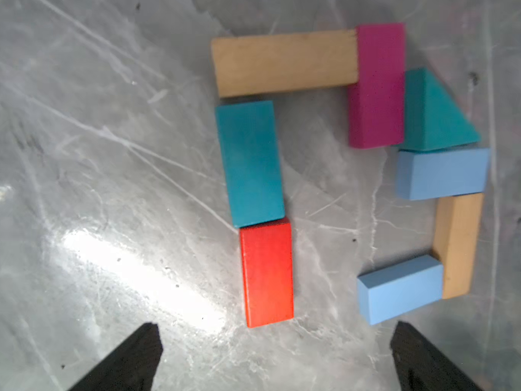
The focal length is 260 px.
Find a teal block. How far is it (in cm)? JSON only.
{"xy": [245, 121], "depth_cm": 12.9}
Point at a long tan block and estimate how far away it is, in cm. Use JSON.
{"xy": [261, 64], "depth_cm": 12.6}
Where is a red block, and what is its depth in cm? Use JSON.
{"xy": [266, 241], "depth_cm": 14.5}
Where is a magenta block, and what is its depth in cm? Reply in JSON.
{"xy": [377, 93], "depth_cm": 14.3}
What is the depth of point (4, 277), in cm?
13.1
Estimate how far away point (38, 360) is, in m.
0.143
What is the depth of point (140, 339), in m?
0.082
